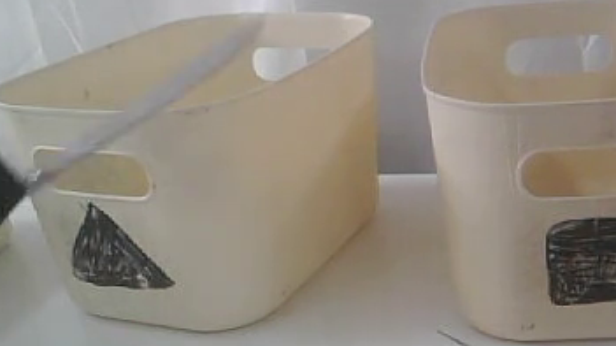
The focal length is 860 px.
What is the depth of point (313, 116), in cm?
52.6
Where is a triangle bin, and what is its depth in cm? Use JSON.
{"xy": [251, 180], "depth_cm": 48.1}
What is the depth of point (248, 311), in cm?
52.6
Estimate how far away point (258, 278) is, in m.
0.518
